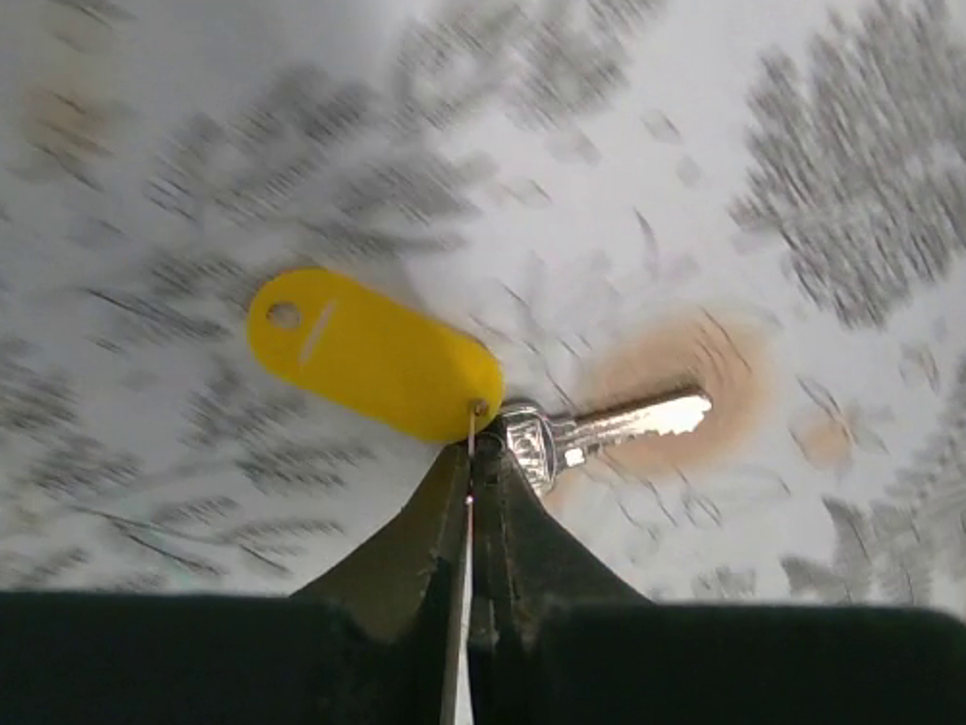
- distance camera the yellow key at (x=324, y=334)
Answer in millimeters. Don't use digits.
- one hundred thirty-three millimetres
- In the real world, how long is the yellow key at (x=324, y=334), in millimeters? Don't use digits.
- forty-nine millimetres
